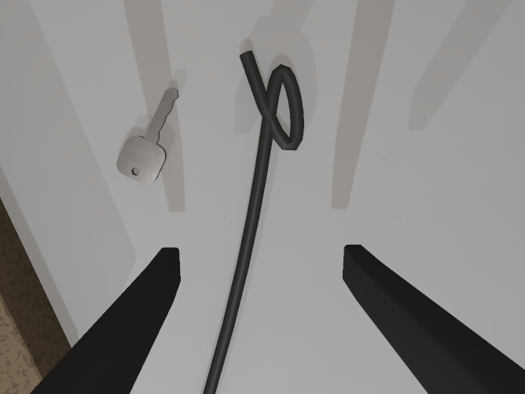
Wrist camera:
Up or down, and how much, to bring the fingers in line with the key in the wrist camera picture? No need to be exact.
In the eye-in-hand camera, the up/down gap between the gripper's aim and the key is 5 cm up.
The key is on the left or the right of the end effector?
Relative to my fingers, the key is on my left.
